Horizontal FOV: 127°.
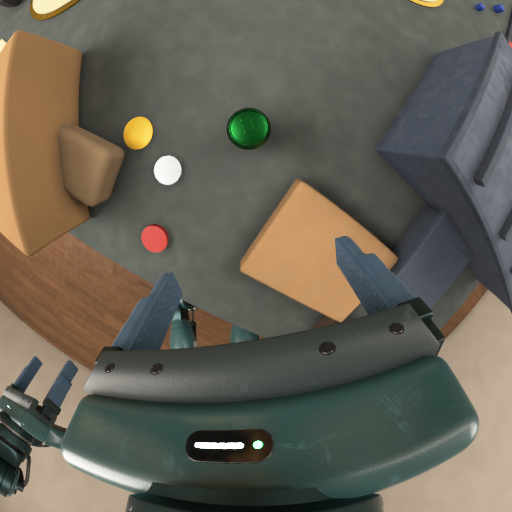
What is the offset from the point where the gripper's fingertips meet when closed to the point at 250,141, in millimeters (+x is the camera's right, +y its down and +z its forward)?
(-6, -166, 138)

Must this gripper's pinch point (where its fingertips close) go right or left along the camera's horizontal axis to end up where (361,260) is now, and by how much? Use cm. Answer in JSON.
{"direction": "right", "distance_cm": 5.6}

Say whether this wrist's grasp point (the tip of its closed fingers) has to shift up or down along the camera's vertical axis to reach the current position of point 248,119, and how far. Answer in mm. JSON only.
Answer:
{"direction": "up", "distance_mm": 194}

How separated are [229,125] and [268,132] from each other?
55 millimetres

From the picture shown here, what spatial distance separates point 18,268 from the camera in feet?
4.534

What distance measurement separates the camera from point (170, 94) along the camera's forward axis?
13.88 inches

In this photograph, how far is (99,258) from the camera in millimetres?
1344

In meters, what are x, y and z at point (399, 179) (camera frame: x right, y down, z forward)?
(0.323, -0.172, 0.429)

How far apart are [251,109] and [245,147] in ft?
0.184

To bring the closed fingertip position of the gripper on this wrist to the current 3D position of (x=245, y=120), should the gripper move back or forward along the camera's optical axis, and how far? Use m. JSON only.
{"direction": "forward", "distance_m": 0.124}

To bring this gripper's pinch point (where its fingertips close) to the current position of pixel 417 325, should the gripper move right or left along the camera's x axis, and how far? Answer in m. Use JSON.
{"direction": "right", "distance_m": 0.047}

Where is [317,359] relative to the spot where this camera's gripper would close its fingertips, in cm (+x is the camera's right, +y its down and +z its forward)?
(1.7, 1.8, -9.9)

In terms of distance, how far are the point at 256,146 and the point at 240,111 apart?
56 millimetres

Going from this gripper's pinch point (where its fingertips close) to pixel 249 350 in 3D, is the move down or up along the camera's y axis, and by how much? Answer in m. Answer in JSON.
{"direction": "down", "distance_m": 0.019}

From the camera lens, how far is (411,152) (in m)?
0.285

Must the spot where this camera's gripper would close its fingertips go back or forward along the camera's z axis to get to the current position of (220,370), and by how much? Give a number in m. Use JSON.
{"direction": "back", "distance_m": 0.096}

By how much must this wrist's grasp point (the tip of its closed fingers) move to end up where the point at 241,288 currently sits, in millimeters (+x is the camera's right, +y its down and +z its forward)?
(-34, 70, 396)

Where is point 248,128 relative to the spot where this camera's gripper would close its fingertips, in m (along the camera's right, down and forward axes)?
(-0.009, -0.182, 0.129)

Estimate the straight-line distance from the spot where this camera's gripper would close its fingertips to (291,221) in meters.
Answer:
0.289

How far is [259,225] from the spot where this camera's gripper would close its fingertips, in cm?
33.4
